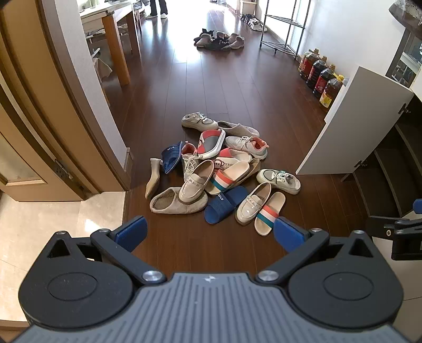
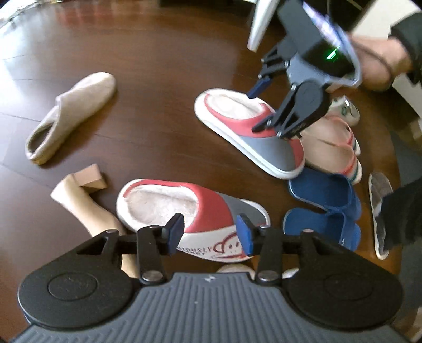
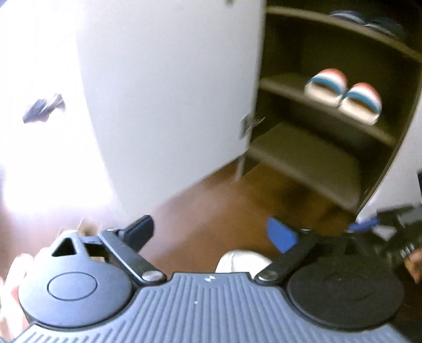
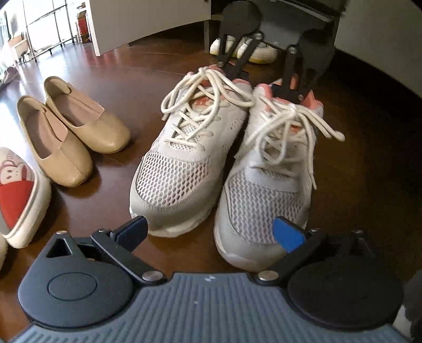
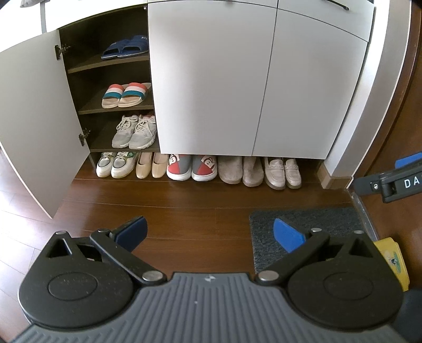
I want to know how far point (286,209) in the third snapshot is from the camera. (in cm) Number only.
59.5

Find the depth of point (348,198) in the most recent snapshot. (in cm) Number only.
85.5

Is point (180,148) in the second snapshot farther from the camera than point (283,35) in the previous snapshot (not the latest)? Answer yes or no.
Yes

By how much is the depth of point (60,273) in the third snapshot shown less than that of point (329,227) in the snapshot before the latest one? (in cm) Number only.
16.4

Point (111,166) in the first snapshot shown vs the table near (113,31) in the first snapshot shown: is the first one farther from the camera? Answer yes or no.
No

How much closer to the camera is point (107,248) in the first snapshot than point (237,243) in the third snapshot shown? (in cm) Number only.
43.1

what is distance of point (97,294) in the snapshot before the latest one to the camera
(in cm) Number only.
4.6

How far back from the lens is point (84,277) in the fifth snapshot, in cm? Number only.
5.1

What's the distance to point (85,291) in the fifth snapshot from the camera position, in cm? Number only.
4.5

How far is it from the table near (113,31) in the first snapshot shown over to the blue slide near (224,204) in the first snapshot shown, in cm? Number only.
144.3

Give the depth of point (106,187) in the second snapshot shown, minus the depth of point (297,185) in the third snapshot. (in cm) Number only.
-33.6

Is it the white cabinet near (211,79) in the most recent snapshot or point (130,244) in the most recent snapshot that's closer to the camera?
point (130,244) in the most recent snapshot

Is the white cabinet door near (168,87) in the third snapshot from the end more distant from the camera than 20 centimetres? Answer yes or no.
Yes

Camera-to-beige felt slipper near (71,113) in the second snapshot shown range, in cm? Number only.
31.8

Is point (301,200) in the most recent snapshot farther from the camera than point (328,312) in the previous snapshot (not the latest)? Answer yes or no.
Yes

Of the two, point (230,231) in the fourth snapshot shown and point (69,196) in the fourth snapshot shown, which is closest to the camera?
point (230,231) in the fourth snapshot shown

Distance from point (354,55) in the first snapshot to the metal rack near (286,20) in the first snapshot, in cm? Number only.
101.7

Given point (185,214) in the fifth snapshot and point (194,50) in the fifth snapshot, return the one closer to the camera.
point (194,50) in the fifth snapshot

